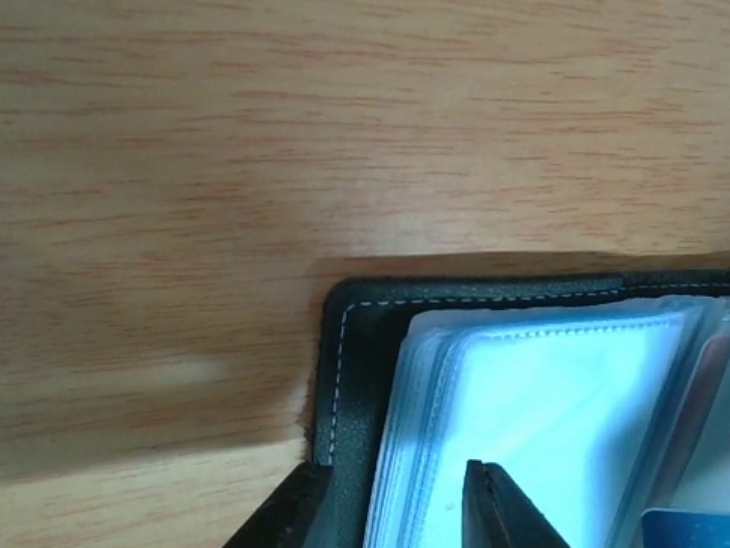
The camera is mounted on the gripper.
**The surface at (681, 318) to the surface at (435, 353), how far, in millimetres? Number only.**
54

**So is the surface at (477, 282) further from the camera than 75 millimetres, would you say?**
Yes

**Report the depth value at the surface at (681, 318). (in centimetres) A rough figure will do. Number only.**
11

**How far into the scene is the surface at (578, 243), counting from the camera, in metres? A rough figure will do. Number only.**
0.11

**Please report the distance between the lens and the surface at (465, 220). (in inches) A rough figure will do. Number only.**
4

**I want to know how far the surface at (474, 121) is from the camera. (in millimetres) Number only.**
92

